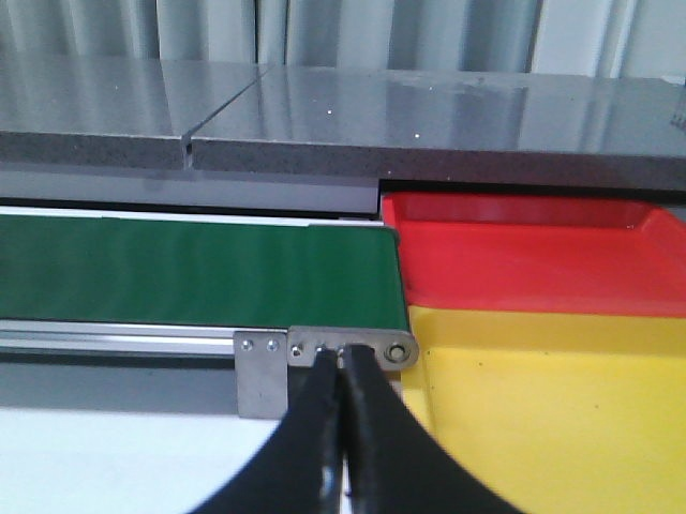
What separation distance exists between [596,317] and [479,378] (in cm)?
10.8

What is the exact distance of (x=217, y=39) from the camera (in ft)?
3.831

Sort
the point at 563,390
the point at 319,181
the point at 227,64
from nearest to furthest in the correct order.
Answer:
the point at 563,390 → the point at 319,181 → the point at 227,64

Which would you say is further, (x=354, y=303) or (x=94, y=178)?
(x=94, y=178)

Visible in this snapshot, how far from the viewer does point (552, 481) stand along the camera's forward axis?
12.14 inches

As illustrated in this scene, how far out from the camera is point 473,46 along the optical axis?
1.184 metres

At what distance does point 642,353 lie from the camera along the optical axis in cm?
41.4

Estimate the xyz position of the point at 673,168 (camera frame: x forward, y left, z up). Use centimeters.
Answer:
(58.3, -36.6, 8.3)

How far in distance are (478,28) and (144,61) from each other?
72.1 centimetres

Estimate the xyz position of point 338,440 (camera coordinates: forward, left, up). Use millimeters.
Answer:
(80, 0, -30)

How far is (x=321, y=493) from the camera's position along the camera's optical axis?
64 millimetres

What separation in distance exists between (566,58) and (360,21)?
0.451 m

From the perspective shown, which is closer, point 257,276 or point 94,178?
point 257,276

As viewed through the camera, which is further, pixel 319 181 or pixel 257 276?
pixel 319 181

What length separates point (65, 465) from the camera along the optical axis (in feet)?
1.032

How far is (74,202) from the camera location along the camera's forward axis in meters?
0.659

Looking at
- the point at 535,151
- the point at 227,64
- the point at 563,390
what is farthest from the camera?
the point at 227,64

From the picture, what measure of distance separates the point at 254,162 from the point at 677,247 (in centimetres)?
46.4

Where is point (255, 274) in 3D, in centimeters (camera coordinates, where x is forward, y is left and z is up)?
(38.2, 6.1, -2.2)

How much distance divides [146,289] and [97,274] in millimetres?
44

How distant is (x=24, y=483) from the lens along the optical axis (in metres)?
0.302

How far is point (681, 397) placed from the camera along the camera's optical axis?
0.373 m

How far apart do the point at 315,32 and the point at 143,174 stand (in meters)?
0.693
